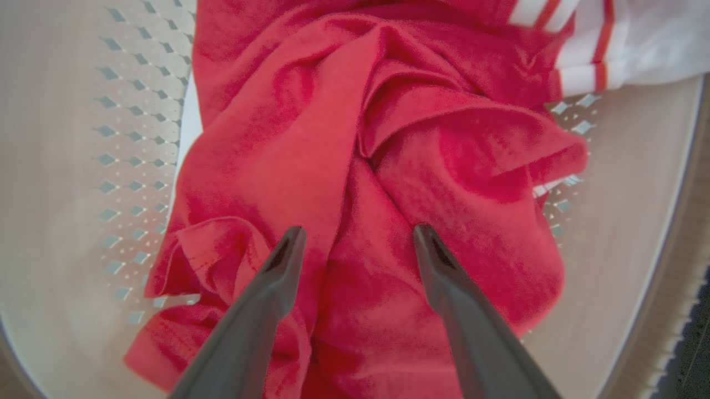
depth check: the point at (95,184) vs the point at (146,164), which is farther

the point at (146,164)

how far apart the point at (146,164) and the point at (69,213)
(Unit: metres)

They're about 0.044 meters apart.

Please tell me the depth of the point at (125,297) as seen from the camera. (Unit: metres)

0.132 meters.

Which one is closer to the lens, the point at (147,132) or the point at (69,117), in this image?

The point at (69,117), I think.

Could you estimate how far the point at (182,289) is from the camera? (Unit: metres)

That's 0.146 meters.

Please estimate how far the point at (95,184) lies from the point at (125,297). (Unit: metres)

Looks like 0.058 meters.

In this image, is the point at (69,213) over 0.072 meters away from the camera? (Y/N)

Y

